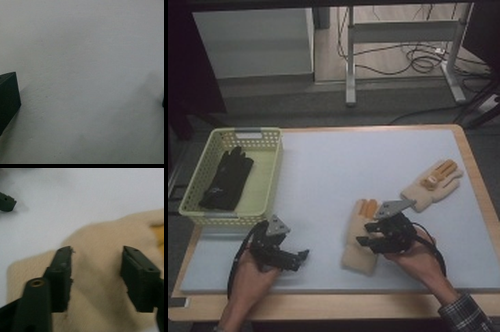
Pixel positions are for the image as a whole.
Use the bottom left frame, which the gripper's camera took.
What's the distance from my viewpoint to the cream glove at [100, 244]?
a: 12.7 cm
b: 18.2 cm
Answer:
a: 12.7 cm
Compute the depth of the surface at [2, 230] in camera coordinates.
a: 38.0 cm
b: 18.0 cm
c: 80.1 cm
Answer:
b: 18.0 cm
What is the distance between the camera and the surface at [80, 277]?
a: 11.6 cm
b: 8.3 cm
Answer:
a: 11.6 cm
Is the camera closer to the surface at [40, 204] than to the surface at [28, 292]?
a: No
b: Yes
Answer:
a: No
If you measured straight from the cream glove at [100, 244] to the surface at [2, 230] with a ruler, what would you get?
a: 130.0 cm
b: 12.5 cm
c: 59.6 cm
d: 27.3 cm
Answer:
b: 12.5 cm
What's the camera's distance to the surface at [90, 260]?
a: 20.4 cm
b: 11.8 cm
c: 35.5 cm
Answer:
b: 11.8 cm
